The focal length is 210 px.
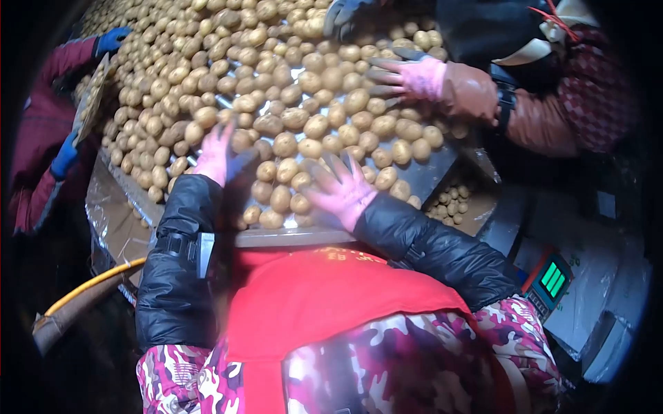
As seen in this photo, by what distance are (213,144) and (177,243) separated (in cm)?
20.5

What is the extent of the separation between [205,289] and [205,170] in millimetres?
198

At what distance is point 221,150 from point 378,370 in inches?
15.49

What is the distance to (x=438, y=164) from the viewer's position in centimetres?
46.6

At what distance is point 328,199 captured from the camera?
377mm

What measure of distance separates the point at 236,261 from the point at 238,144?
0.884 ft

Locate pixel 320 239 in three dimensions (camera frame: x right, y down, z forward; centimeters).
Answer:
(-3.0, 5.7, 42.6)

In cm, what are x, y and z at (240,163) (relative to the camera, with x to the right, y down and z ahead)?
(-17.0, -8.5, 34.8)

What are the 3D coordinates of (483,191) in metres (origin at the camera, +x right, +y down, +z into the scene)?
(0.608, -0.082, 0.722)

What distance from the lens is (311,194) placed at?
0.394 m

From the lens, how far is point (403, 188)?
0.442 m

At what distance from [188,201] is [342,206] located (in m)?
0.255

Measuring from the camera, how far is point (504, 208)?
807 mm

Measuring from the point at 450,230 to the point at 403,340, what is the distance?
231 millimetres

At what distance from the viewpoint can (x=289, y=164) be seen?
0.404 metres

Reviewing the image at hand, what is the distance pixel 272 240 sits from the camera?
420 millimetres

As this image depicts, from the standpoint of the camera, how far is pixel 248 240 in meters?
0.414

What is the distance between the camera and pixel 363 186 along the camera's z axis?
37.0cm
